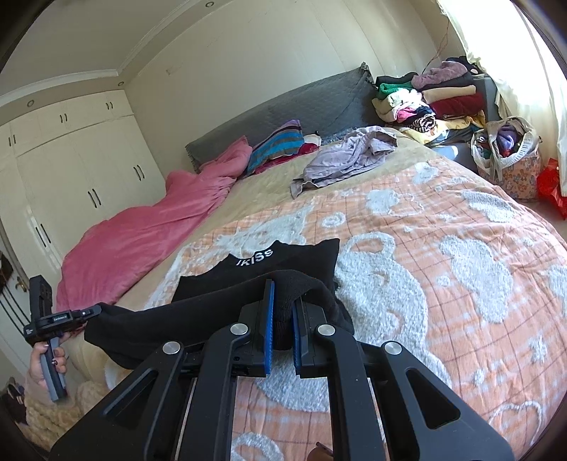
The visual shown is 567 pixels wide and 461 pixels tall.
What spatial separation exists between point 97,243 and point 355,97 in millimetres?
2173

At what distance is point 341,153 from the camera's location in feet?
2.734

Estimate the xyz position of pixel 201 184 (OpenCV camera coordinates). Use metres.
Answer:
(-0.557, -0.337, 1.408)

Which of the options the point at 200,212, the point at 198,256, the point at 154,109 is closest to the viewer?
the point at 198,256

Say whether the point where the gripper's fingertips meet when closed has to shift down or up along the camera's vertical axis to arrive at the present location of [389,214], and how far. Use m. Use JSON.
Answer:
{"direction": "up", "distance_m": 0.076}

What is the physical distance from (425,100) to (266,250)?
1.600 meters

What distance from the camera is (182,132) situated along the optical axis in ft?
7.717

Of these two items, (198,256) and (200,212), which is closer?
(198,256)

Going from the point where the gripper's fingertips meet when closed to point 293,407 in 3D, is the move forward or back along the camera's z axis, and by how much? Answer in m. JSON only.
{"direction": "forward", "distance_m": 0.054}

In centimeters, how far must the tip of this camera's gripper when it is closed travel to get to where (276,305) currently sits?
2.9

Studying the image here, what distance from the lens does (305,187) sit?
0.833 meters

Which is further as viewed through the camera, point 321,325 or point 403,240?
point 403,240

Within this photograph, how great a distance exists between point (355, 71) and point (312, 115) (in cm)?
64.7

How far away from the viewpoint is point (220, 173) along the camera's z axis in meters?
1.639

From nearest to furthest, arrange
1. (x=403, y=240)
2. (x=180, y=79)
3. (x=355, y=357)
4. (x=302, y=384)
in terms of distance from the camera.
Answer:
(x=355, y=357) < (x=302, y=384) < (x=403, y=240) < (x=180, y=79)

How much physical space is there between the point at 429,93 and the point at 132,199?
3182mm

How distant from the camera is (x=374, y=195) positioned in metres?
0.546

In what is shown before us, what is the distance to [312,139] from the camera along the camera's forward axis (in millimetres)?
1733

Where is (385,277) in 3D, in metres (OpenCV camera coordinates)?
(0.156, 0.066, 0.298)

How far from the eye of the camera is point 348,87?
5.308ft

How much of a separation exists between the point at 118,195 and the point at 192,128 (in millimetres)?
1216

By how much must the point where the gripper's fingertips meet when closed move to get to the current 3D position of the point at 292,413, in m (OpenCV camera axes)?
(0.011, 0.161, 0.048)

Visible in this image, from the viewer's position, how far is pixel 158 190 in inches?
103.54

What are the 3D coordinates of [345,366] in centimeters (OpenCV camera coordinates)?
(1.9, 4.0, 5.4)

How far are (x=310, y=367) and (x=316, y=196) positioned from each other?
701 mm

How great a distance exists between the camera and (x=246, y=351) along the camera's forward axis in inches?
2.61

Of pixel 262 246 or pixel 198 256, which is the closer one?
pixel 262 246
